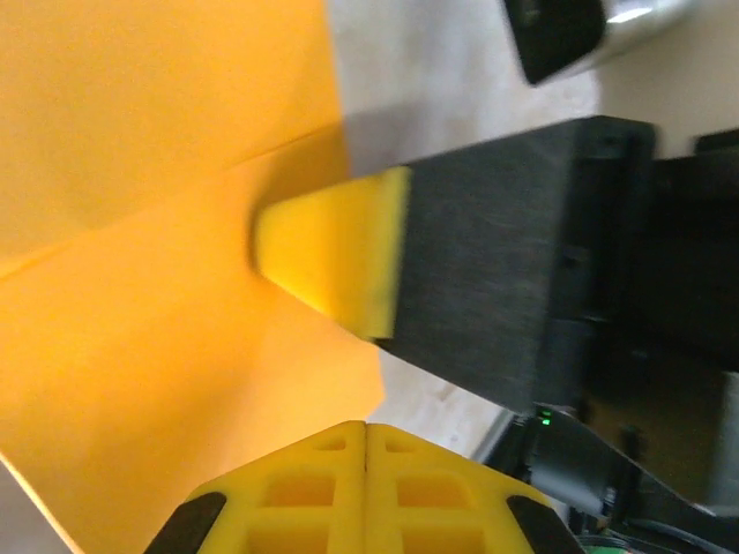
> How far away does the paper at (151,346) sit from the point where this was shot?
92 millimeters.
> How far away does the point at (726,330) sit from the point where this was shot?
74 millimeters.
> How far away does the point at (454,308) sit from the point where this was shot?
87 millimeters.
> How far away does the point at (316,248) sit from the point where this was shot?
94 millimeters.
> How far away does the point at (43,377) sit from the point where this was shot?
77 millimeters.
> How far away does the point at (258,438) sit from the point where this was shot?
123 millimeters.
